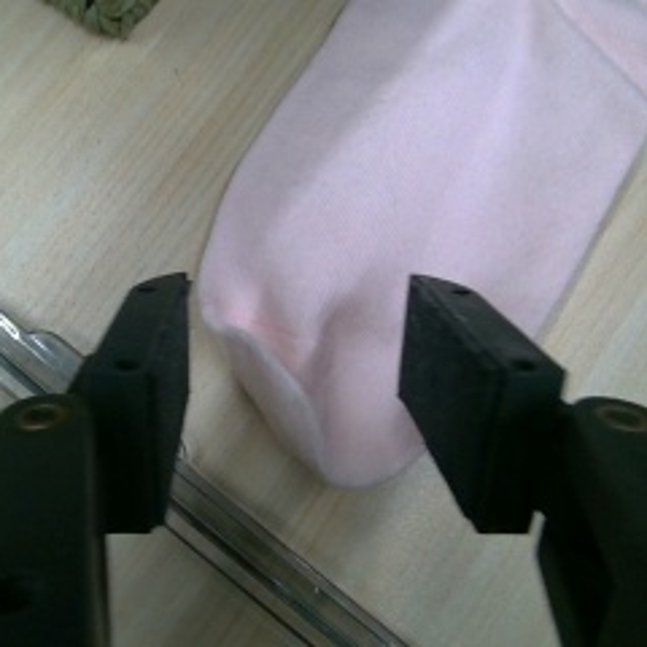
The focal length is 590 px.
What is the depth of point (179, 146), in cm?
13.9
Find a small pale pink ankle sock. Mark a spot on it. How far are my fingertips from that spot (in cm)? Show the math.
Where the fingertips would meet: pixel (310, 333), depth: about 11.2 cm
Small pale pink ankle sock: pixel (435, 165), depth: about 14.0 cm
Forward = object depth - fingertip depth = 14.0 - 11.2 = 2.8 cm
Right of the fingertips: about 3.3 cm
Down from the fingertips: about -4.0 cm
Straight-line distance = sqrt(forward^2 + right^2 + down^2) = sqrt(2.8^2 + 3.3^2 + (-4.0)^2) = 5.9 cm
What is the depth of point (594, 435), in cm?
6.7
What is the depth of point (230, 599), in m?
0.122
